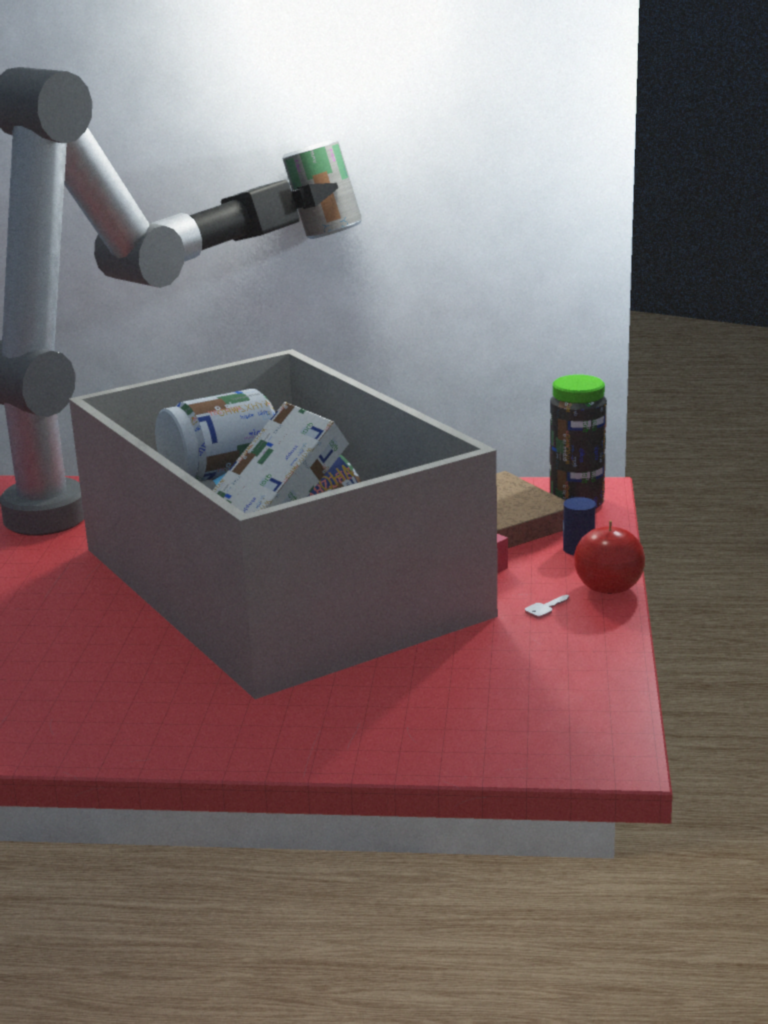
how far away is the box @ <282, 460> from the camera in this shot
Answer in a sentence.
The image puts the box @ <282, 460> at a depth of 1.36 m.
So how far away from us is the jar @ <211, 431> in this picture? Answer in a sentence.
Relative to the camera, the jar @ <211, 431> sits at a depth of 1.44 m.
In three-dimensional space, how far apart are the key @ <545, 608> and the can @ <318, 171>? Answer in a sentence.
The key @ <545, 608> and the can @ <318, 171> sit about 0.71 m from each other.
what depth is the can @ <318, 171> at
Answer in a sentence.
The distance between the lens and the can @ <318, 171> is 1.88 m.
